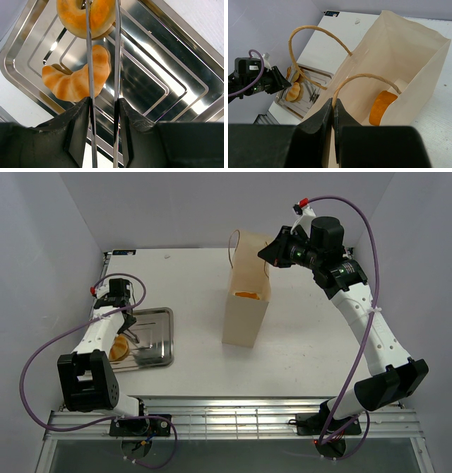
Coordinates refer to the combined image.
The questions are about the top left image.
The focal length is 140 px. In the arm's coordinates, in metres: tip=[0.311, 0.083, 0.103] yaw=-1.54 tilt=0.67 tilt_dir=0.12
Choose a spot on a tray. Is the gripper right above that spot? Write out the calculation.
Tray: at (164, 87)
Going straight down, the gripper lands at: (110, 83)
Offset right in the image ~ 0.091 m
Offset up in the image ~ -0.005 m
Image right, in the arm's axes = (cos(yaw), sin(yaw)) = (cos(-1.54), sin(-1.54)) = (0.031, -1.000)
Image up, in the arm's axes = (-sin(yaw), cos(yaw)) = (1.000, 0.031)
Move = offset right * image right + offset up * image up = 0.091 * (0.031, -1.000) + (-0.005) * (1.000, 0.031) = (-0.002, -0.091) m
Goal = tip + move = (0.311, 0.083) + (-0.002, -0.091) = (0.309, -0.008) m
Length of the move = sqrt((-0.002)**2 + (-0.091)**2) = 0.091 m
Lined up (within 0.02 m)? 0.091 >= 0.02, so no
